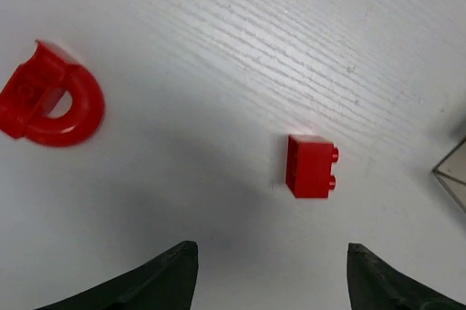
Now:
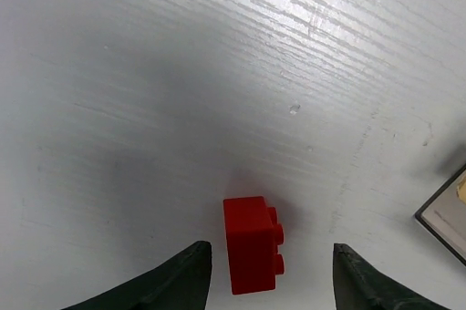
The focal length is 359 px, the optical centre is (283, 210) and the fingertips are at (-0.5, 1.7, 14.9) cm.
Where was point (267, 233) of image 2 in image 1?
[325, 155]
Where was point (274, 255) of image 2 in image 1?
[329, 173]
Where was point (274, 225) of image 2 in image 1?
[332, 149]
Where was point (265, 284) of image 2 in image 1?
[320, 195]
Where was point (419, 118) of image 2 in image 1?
[438, 89]
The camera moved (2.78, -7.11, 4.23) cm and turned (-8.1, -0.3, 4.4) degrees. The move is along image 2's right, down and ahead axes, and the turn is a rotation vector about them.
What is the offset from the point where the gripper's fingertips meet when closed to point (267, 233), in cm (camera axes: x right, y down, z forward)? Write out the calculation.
Same point in image 1: (325, 155)
Lens distortion: small
Without the rotation = (325, 155) rotated by (8.1, 0.3, -4.4) degrees = (322, 98)
Disparity in y = 98 - 233 = -135 px
Pixels from centre = 98 - 210 = -112 px
Depth = (focal length * move down - pixels from centre * move ahead) / disparity = (359 * (-7.11) - (-112) * 4.23) / (-135) = (-2552.49 - (-473.76)) / (-135) = -2078.73 / (-135) = 15.4 cm
Right of the camera = (x - centre x) * depth / focal length = (267 - 283) * 15.4 / 359 = -0.7 cm
Down from the camera = (y - centre y) * depth / focal length = (233 - 210) * 15.4 / 359 = 1.0 cm
From the fingertips = (right, down, depth) - fingertips = (-0.7, 1.0, 15.4) - (-0.5, 1.7, 14.9) = (-0.2, -0.7, 0.5) cm
Would the fingertips close on that exact spot? maybe
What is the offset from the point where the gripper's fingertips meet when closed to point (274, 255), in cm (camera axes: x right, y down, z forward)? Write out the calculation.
Same point in image 1: (329, 173)
Lens distortion: small
Without the rotation = (329, 173) rotated by (8.1, 0.3, -4.4) degrees = (327, 117)
Disparity in y = 117 - 255 = -138 px
Pixels from centre = 117 - 210 = -93 px
Depth = (focal length * move down - pixels from centre * move ahead) / disparity = (359 * (-7.11) - (-93) * 4.23) / (-138) = (-2552.49 - (-393.39)) / (-138) = -2159.1 / (-138) = 15.6 cm
Right of the camera = (x - centre x) * depth / focal length = (274 - 283) * 15.6 / 359 = -0.4 cm
Down from the camera = (y - centre y) * depth / focal length = (255 - 210) * 15.6 / 359 = 2.0 cm
From the fingertips = (right, down, depth) - fingertips = (-0.4, 2.0, 15.6) - (-0.5, 1.7, 14.9) = (0.1, 0.3, 0.7) cm
Would the fingertips close on that exact spot? yes
